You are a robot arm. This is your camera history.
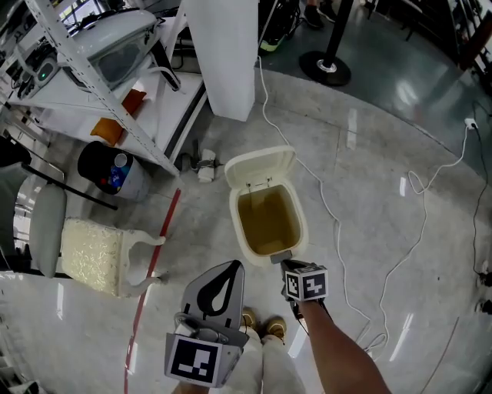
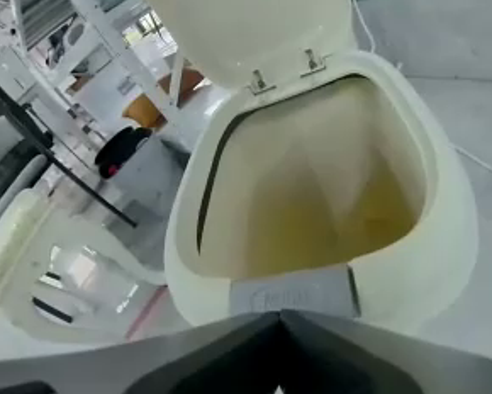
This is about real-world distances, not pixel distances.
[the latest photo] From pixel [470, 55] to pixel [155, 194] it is 101.0 cm.
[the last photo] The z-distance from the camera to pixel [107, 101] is 131.2 cm.
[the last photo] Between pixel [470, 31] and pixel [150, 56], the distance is 170.0 cm.
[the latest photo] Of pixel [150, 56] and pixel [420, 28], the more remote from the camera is pixel [150, 56].
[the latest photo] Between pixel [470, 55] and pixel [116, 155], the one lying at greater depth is pixel [116, 155].
